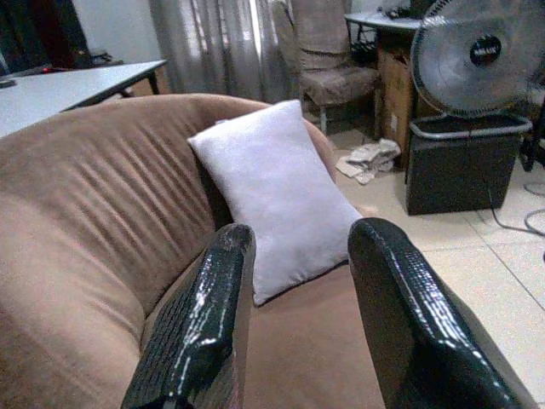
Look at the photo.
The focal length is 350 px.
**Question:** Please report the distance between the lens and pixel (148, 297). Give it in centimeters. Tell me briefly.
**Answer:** It's 67.5 centimeters away.

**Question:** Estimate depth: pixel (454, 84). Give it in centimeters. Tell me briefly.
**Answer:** Somewhere near 126.1 centimeters.

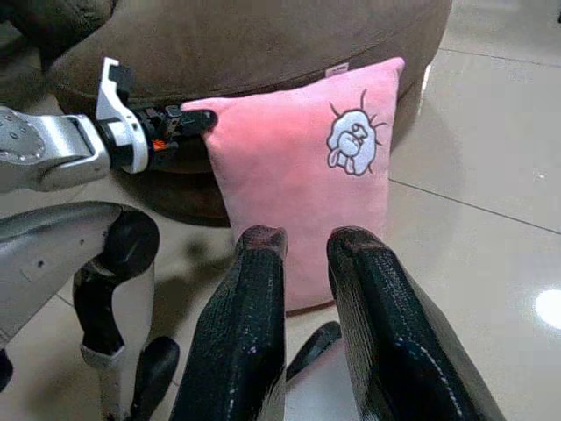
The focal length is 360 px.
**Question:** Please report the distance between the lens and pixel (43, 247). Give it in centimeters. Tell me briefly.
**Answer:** It's 33.5 centimeters away.

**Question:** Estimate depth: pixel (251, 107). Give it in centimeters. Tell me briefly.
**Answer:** Somewhere near 42.8 centimeters.

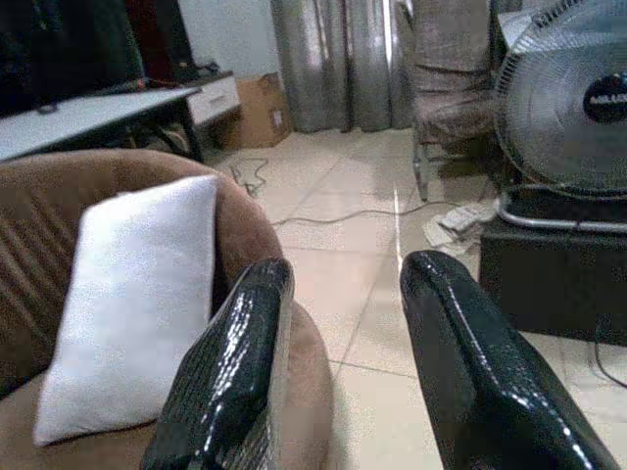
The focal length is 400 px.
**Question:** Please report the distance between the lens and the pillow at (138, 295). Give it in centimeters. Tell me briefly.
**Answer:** It's 58.9 centimeters away.

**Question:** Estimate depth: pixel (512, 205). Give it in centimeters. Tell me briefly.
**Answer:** Somewhere near 101.8 centimeters.

